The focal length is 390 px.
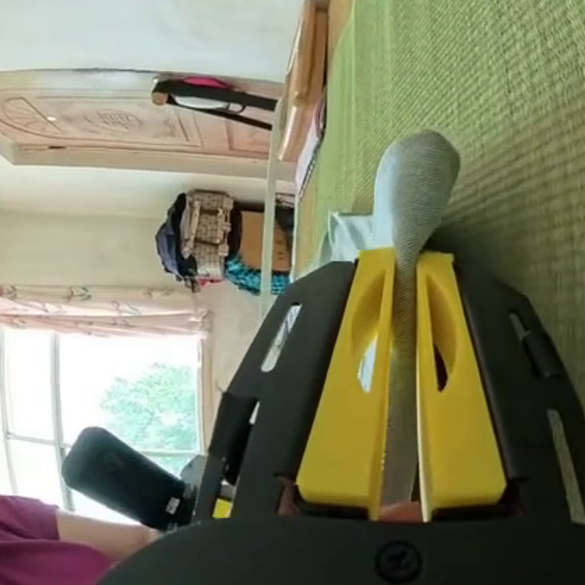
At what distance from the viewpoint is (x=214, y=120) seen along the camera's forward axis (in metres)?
1.874

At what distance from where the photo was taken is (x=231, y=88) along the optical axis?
146.5cm

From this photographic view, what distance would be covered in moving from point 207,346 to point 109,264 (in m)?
1.154

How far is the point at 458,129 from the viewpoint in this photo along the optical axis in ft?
0.859

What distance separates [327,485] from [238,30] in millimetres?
1374

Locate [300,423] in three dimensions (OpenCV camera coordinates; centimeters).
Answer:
(0.1, 2.5, 7.3)

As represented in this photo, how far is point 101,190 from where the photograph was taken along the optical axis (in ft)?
9.356

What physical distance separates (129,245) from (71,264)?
594 mm

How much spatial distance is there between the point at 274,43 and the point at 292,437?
1389mm

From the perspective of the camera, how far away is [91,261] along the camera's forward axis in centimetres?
346.1

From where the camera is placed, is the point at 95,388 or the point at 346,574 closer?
the point at 346,574

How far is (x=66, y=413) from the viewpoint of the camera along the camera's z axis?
367.4 cm

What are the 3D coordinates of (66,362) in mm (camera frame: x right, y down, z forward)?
(-2293, 701, 3686)

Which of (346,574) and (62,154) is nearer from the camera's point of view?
(346,574)

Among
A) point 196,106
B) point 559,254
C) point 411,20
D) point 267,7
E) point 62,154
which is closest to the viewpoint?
point 559,254

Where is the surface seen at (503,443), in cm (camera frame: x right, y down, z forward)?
(3.7, 2.9, 6.1)

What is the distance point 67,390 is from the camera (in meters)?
3.681

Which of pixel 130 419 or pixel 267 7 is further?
pixel 130 419

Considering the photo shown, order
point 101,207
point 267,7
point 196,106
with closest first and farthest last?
point 267,7 < point 196,106 < point 101,207

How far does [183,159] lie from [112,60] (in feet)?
3.817

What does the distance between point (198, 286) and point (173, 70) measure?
6.836 ft

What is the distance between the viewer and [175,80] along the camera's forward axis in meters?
1.437

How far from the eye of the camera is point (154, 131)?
2059 mm
